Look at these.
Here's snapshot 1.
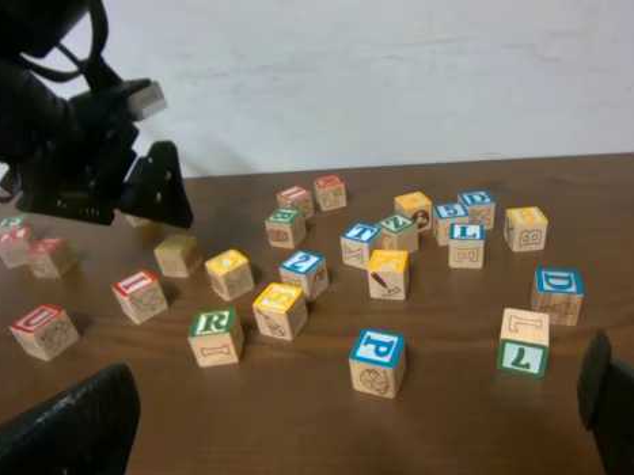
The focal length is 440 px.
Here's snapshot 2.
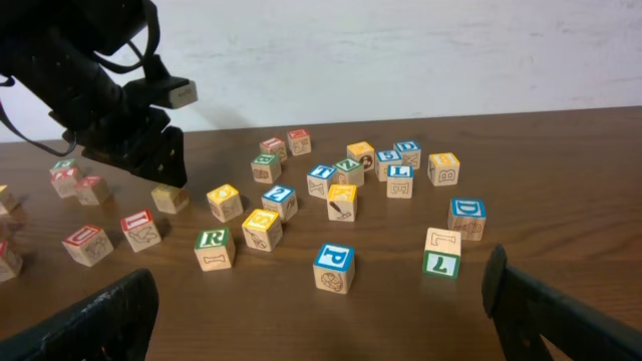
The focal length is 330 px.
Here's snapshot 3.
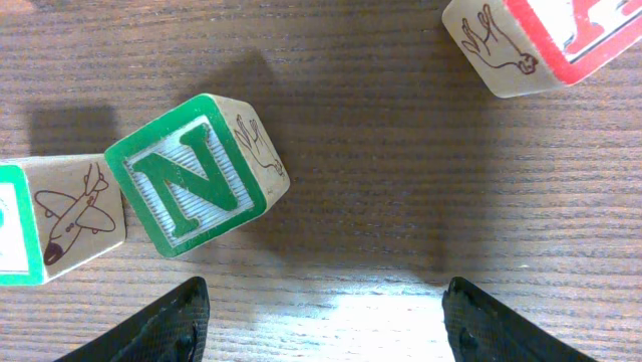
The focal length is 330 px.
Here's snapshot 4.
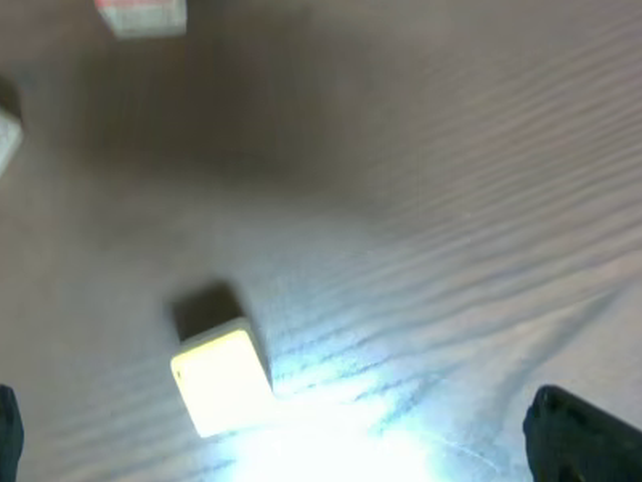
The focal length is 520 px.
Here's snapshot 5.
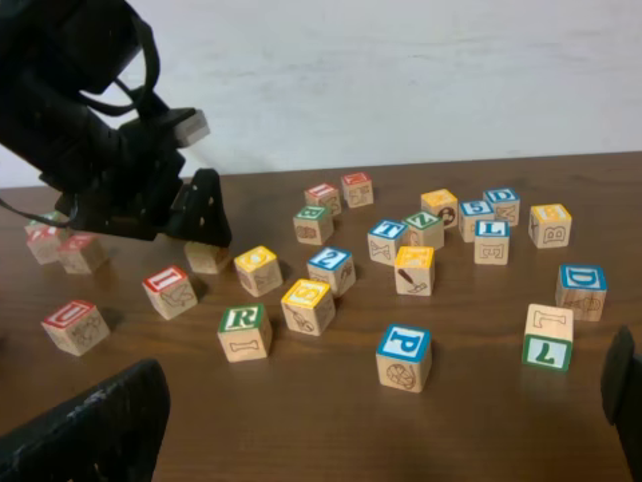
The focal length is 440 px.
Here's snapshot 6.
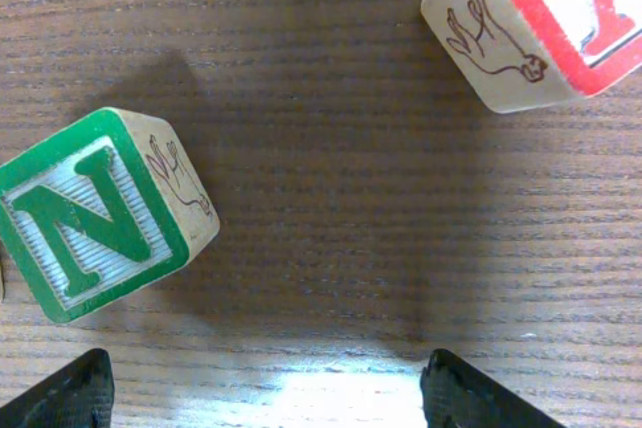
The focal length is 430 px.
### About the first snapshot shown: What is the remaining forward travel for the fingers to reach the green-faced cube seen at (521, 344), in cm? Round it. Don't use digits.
Sixteen centimetres.

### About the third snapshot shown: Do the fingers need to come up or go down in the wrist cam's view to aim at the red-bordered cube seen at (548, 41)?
Up.

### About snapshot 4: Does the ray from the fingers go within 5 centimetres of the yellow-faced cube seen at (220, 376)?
No.

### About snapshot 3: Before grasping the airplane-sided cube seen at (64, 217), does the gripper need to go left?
Yes.

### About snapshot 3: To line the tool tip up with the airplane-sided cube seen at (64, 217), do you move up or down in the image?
Up.

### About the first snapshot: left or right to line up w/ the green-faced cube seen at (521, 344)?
Right.

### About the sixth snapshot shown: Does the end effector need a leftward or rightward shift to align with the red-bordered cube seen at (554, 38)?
Right.

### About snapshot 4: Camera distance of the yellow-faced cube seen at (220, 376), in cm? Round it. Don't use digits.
Nineteen centimetres.

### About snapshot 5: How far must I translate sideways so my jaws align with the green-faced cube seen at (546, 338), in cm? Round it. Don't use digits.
Eleven centimetres to the right.

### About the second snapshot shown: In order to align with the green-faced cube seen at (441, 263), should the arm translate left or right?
Right.

